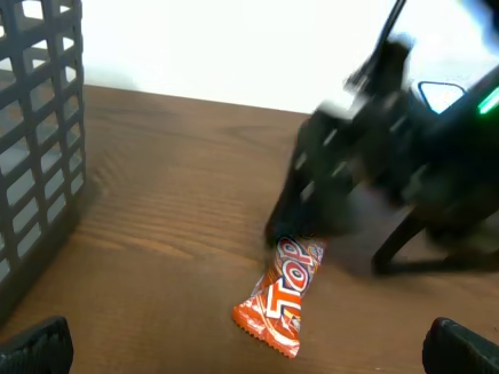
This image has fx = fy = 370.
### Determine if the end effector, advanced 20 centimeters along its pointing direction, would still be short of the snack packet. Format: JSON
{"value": false}

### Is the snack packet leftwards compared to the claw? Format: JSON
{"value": false}

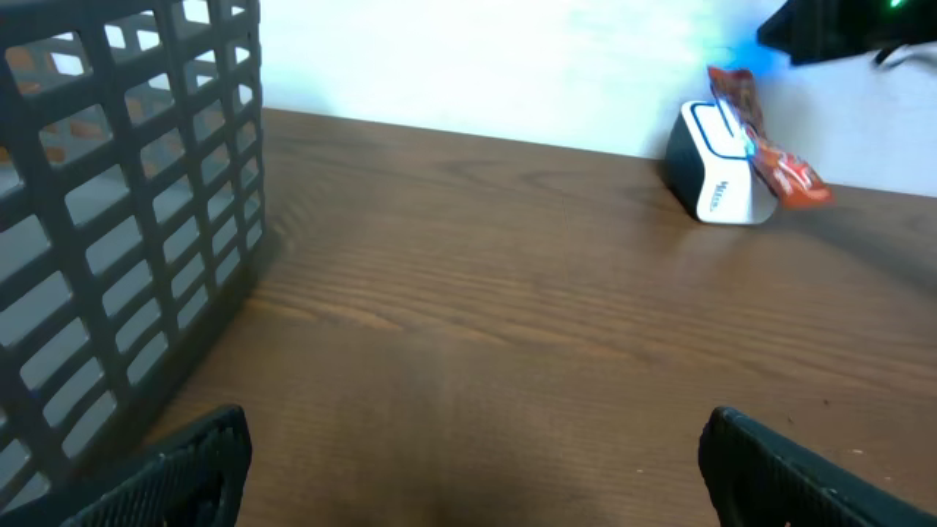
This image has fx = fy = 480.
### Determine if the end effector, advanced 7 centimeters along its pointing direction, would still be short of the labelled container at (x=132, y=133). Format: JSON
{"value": true}

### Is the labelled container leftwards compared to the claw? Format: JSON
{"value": true}

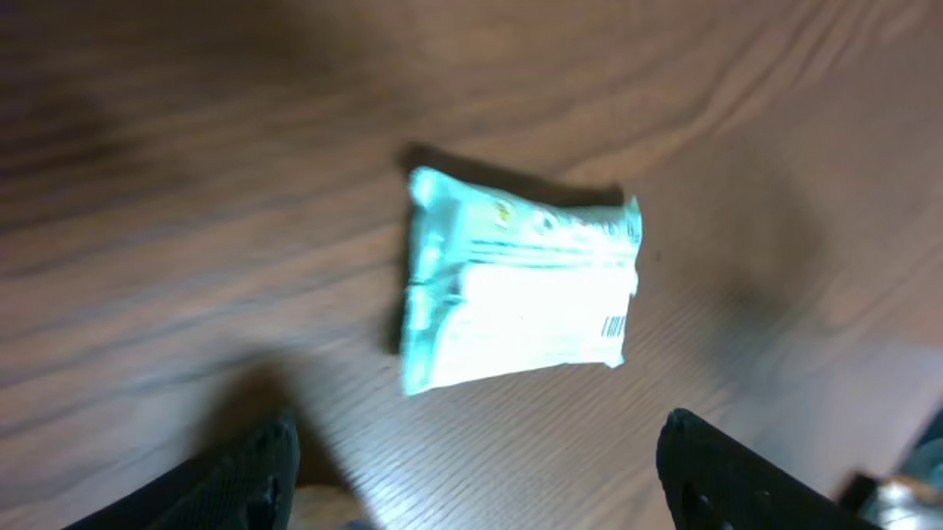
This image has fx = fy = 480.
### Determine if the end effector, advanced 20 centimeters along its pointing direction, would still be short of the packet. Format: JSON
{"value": false}

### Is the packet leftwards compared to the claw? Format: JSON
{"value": false}

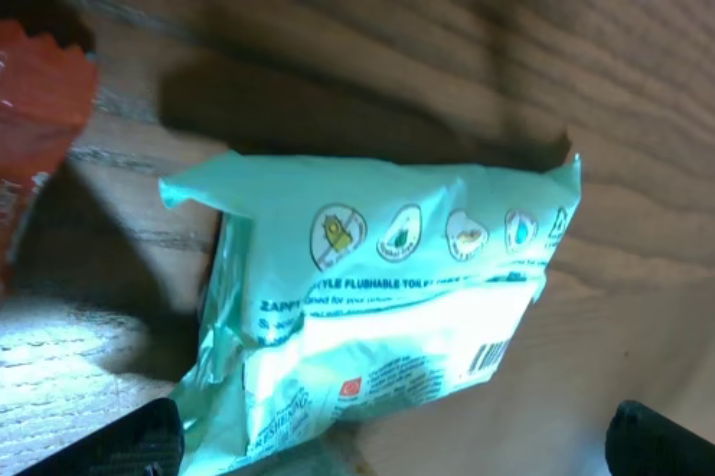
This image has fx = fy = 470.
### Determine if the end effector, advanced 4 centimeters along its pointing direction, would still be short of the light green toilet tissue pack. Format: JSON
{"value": false}

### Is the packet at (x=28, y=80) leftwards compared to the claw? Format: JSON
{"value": true}

